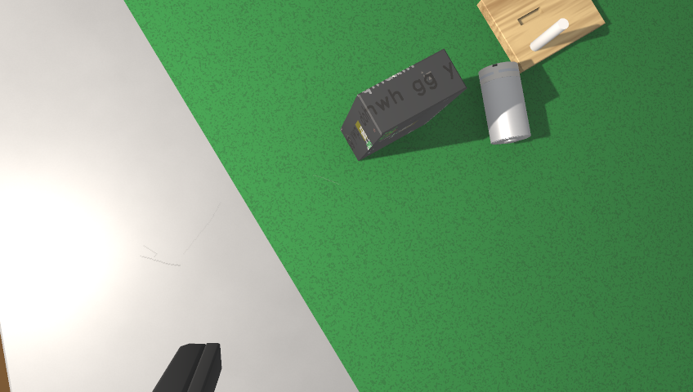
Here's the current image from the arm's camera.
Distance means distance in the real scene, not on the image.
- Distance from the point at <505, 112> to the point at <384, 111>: 10.9 centimetres
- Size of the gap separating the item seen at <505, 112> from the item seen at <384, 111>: 4.0 centimetres
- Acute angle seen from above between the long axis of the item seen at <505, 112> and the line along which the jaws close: 80°
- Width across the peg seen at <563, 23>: 0.7 centimetres
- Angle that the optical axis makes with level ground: 81°
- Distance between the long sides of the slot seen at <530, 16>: 0.5 centimetres
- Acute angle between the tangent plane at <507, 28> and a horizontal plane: 0°
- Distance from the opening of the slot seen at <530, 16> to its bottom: 0.4 centimetres
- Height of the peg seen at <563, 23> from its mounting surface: 3.7 centimetres
